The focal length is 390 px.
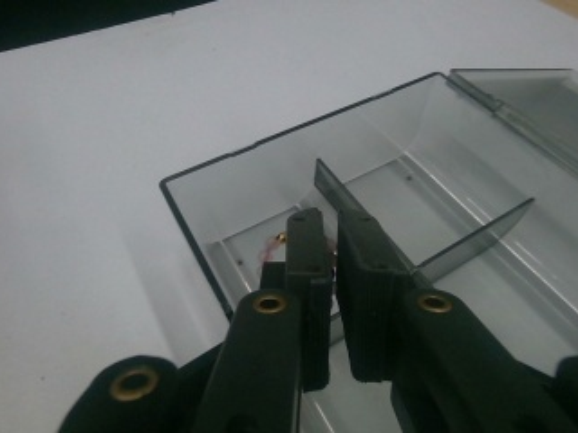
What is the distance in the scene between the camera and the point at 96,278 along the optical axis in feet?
0.52

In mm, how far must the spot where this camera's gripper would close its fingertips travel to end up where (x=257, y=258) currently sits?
55

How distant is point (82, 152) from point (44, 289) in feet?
0.26

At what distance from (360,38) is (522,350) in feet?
0.72

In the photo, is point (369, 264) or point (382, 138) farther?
point (382, 138)

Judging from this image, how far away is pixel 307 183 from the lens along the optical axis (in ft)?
0.56

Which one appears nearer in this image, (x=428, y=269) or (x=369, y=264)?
(x=369, y=264)

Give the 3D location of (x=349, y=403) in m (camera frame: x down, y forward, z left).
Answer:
(0.062, 0.130, -0.020)

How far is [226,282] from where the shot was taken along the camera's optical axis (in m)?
0.16

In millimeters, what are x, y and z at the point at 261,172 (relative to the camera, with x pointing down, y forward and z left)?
(-17, 150, 11)

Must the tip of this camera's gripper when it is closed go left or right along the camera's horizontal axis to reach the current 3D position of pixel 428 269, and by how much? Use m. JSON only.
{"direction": "right", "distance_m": 0.041}

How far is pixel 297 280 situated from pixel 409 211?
0.383 feet

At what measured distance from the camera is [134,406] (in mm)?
51

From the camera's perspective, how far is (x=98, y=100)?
0.23 m

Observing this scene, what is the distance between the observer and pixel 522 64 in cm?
25.5

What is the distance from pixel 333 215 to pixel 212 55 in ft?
0.50

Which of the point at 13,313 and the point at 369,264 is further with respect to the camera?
the point at 13,313

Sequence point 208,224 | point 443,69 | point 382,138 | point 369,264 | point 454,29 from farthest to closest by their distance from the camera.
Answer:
point 454,29, point 443,69, point 382,138, point 208,224, point 369,264

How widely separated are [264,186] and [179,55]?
0.15 m

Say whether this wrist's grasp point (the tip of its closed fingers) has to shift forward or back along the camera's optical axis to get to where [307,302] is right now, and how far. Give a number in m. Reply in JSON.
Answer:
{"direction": "back", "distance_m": 0.038}

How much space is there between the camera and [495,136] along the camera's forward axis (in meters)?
0.16

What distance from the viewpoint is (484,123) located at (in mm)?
159

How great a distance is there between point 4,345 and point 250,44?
0.22m

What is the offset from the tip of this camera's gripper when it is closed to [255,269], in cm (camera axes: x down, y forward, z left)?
(1.5, 4.8, 2.2)

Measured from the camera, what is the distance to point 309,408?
5.08 inches

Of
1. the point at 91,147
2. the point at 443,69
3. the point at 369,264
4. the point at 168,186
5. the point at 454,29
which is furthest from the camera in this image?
the point at 454,29

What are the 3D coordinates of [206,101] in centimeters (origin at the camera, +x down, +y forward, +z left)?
(-6.7, 22.8, 4.8)
